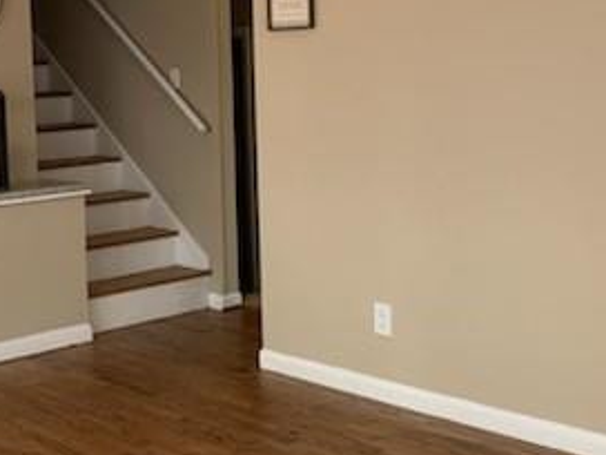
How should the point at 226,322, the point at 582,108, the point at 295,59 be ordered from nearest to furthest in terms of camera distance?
the point at 582,108 → the point at 295,59 → the point at 226,322

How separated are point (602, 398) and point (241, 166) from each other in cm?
303

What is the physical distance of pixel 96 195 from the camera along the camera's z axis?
618 centimetres

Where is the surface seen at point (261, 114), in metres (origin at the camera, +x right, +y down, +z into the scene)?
(-0.18, -0.49, 4.70)

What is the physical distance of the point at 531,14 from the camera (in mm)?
3747

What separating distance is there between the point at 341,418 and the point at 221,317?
1.70 meters

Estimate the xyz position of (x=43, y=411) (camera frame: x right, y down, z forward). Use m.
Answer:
(-1.05, 0.74, 4.32)

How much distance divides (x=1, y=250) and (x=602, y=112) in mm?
2755

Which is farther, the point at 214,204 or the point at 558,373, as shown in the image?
the point at 214,204

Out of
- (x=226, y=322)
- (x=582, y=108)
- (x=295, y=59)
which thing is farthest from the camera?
(x=226, y=322)

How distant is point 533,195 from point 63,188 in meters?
2.35

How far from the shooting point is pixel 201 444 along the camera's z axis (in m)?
3.96

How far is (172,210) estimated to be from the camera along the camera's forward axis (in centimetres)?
615

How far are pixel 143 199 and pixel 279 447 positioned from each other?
260 centimetres

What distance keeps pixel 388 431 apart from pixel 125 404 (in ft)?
3.52

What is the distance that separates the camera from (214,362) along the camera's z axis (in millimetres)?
4999

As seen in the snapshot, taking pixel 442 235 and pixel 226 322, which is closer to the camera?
pixel 442 235

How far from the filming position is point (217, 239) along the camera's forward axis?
19.6ft

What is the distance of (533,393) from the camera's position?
3977mm

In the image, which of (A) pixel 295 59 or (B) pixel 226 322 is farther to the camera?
(B) pixel 226 322

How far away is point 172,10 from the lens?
5.95m

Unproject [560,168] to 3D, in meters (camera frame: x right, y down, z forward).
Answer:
(0.86, -0.20, 3.76)

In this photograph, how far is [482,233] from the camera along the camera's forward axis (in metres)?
4.01
